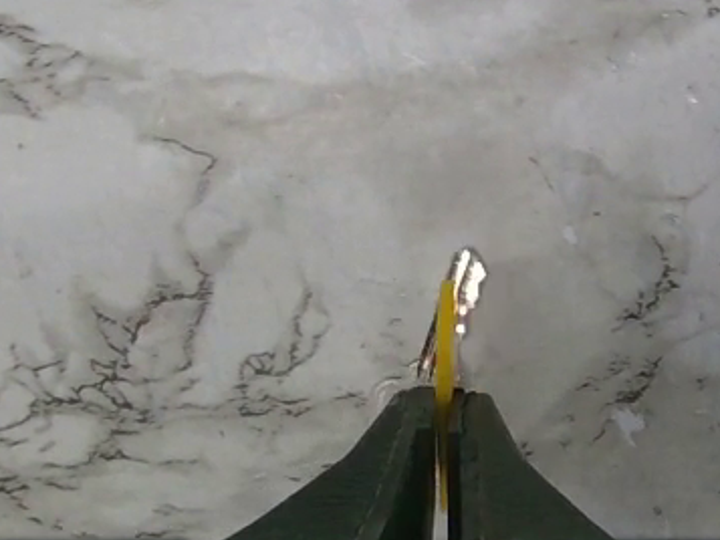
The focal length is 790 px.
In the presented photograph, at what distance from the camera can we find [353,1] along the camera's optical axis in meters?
0.166

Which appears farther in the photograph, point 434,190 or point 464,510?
point 434,190

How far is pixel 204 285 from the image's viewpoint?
18.7cm

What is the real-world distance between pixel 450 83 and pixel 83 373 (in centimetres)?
11.1

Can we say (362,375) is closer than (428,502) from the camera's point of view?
No

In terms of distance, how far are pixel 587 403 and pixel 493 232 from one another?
44 mm

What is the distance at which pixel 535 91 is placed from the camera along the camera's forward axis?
0.160 m

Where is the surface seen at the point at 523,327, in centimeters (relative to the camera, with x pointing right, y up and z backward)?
(3.6, -1.3, -17.0)

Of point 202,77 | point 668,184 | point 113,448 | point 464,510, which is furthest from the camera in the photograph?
point 113,448

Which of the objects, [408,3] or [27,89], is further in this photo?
[27,89]

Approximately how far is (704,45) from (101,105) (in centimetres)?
12.9

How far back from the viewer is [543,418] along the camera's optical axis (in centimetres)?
17.3

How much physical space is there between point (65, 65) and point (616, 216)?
124 millimetres

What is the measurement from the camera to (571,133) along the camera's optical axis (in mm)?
160

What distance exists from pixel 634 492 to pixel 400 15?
11.6 cm

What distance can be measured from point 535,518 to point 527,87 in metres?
0.102

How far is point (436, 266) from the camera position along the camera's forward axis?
0.172 m

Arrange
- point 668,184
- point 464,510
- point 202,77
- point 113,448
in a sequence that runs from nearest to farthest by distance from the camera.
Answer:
point 464,510, point 668,184, point 202,77, point 113,448

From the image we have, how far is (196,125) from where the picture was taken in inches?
7.09

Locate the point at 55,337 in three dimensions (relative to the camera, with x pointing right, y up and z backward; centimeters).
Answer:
(-7.1, -1.6, -20.0)

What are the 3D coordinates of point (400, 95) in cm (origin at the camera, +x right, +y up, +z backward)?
(0.9, 3.6, -16.7)

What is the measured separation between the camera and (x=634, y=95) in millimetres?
155

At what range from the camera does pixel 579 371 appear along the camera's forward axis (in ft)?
0.553
